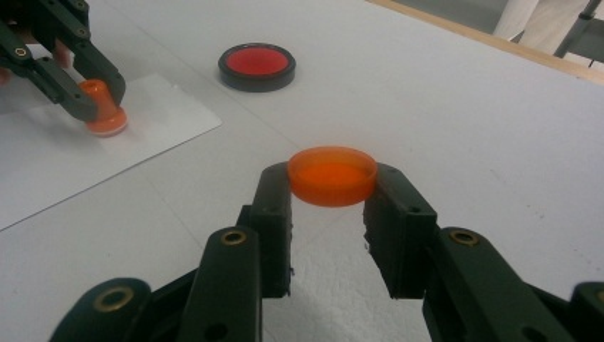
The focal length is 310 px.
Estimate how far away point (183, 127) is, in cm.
22.5
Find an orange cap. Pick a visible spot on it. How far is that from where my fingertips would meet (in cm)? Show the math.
Where the fingertips would meet: at (326, 188), depth ≈ 11.2 cm
Orange cap: at (110, 123), depth ≈ 20.7 cm
Forward = object depth - fingertip depth = 20.7 - 11.2 = 9.5 cm
Right of the fingertips ≈ -13.8 cm
Down from the fingertips ≈ -3.8 cm
Total distance = √(forward² + right² + down²) = √(9.5² + (-13.8)² + (-3.8)²) = 17.2 cm
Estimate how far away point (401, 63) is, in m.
0.316
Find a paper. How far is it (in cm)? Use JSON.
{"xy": [57, 160], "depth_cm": 19.5}
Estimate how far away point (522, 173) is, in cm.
21.1
